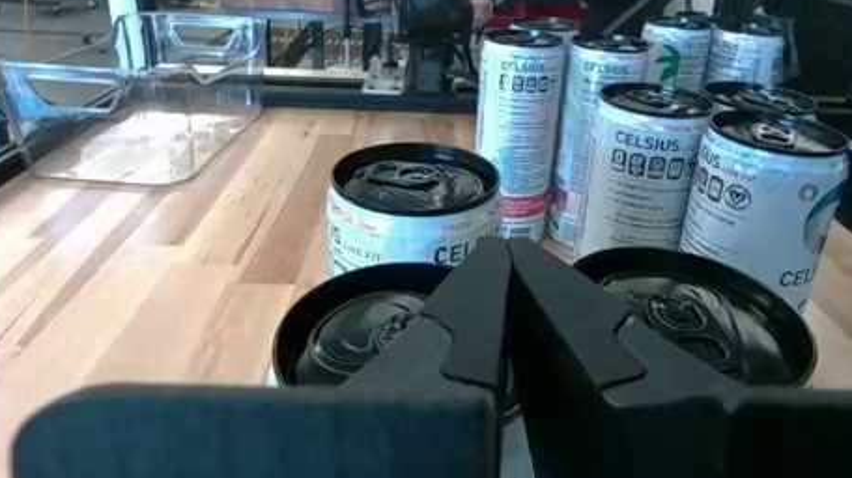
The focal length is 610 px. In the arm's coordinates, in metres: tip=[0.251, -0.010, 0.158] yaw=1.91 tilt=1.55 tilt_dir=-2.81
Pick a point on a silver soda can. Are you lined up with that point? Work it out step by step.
Silver soda can: pixel (522, 60)
Spot straight below the gripper: below the picture
Error right in the picture ~ 0.033 m
Error up in the picture ~ 0.294 m
Picture right, in the arm's axes = (cos(yaw), sin(yaw)) = (cos(1.91), sin(1.91)) = (-0.333, 0.943)
Picture up, in the arm's axes = (-sin(yaw), cos(yaw)) = (-0.943, -0.333)
Move = error right * picture right + error up * picture up = 0.033 * (-0.333, 0.943) + 0.294 * (-0.943, -0.333) = (-0.288, -0.067) m
Target = tip + move = (0.251, -0.010) + (-0.288, -0.067) = (-0.037, -0.077) m
Length of the move = sqrt((-0.288)**2 + (-0.067)**2) = 0.296 m
Lined up (within 0.02 m)? 0.296 >= 0.02, so no
